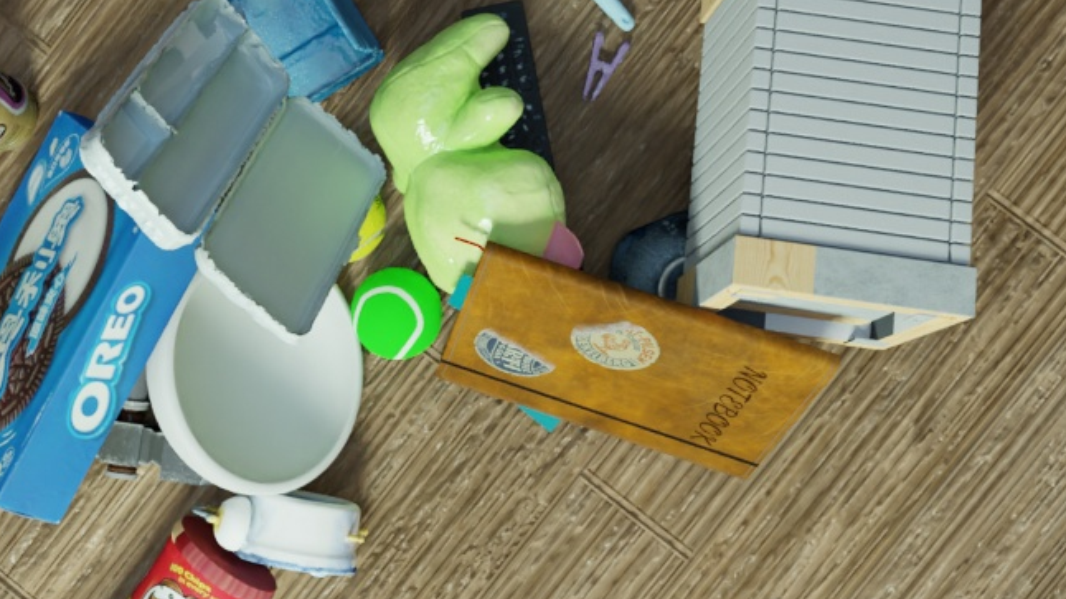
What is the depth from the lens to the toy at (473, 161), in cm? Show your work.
Opposite edges: (492, 11), (561, 265)
True span across the line of sight: about 18.0 cm
Apparent span = sqrt((561 - 492)^2 + (265 - 11)^2) = 263 px
Focal length: about 1510 px
Distance = focal length * true span / apparent span = 1510 * 18.0 / 263 = 103.3 cm
